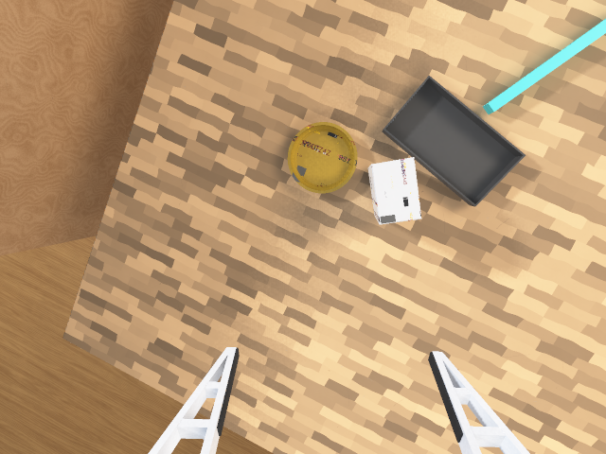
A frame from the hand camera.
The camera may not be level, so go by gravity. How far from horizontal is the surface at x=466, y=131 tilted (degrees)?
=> 0 deg
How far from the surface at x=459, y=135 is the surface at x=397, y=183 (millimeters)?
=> 112 millimetres
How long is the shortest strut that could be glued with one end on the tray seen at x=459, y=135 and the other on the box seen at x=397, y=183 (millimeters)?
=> 11 millimetres
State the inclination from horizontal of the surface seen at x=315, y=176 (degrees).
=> 0 deg
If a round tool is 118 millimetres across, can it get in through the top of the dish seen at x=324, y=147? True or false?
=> False
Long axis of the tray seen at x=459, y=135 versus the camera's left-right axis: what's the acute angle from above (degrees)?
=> 40 deg
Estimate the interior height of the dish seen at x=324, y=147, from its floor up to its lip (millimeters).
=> 11 millimetres
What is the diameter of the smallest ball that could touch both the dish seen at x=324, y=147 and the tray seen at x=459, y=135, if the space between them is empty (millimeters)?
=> 29 millimetres
